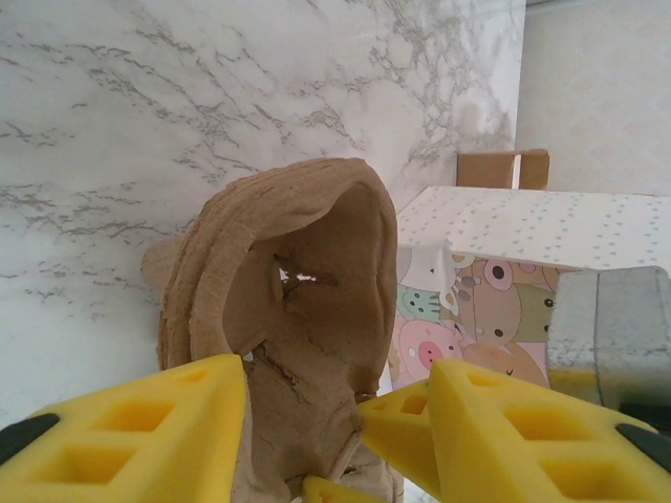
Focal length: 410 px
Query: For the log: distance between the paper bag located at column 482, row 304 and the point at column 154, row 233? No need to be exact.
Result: 198 millimetres
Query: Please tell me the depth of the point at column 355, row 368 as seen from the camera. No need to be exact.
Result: 177 millimetres
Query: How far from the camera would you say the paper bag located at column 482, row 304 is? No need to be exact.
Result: 261 millimetres
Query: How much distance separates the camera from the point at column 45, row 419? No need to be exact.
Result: 64 millimetres
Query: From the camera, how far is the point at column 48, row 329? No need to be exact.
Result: 131 millimetres
